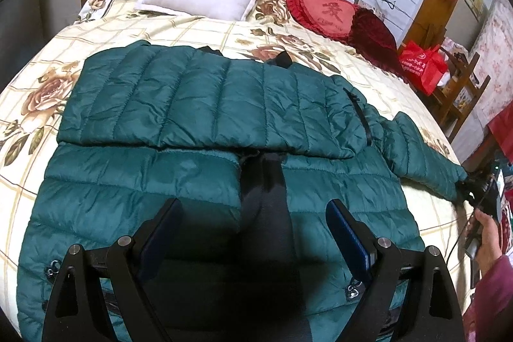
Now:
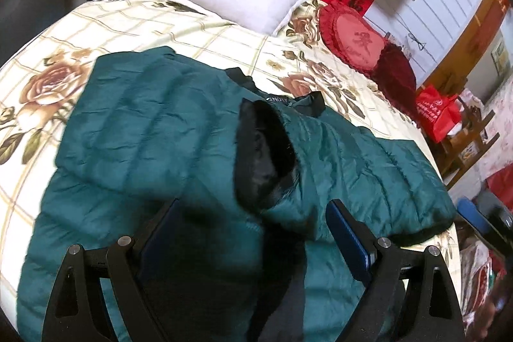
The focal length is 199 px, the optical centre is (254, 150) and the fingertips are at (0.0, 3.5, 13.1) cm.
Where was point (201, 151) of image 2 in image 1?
[173, 98]
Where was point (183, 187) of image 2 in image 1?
[160, 125]
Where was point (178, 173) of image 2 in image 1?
[156, 117]
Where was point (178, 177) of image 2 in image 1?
[156, 119]
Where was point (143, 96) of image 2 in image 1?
[125, 72]
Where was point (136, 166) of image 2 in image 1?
[122, 117]
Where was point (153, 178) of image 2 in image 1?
[136, 123]
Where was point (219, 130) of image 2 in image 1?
[187, 82]
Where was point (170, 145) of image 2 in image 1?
[148, 99]
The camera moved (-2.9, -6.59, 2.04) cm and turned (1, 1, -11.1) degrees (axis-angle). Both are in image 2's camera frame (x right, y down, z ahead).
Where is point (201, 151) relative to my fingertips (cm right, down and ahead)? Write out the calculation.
In image 1: (173, 98)
Lens distortion: too large to triangulate
Estimated depth: about 16.5 cm
Right of the camera = (x - centre x) * depth / focal length = (201 - 254) * 16.5 / 199 = -4.4 cm
Down from the camera = (y - centre y) * depth / focal length = (151 - 150) * 16.5 / 199 = 0.1 cm
From the fingertips = (right, down, depth) - fingertips = (-4.4, 0.1, 16.5) - (0.0, 3.5, 13.1) = (-4.4, -3.4, 3.4) cm
Between the fingers? no
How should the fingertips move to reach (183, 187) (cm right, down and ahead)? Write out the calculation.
In image 1: (160, 125)
Lens distortion: too large to triangulate
Estimated depth: about 14.8 cm
Right of the camera: about -5.6 cm
Down from the camera: about 2.9 cm
From the fingertips = (right, down, depth) - fingertips = (-5.6, 2.9, 14.8) - (0.0, 3.5, 13.1) = (-5.6, -0.6, 1.7) cm
Between the fingers? no
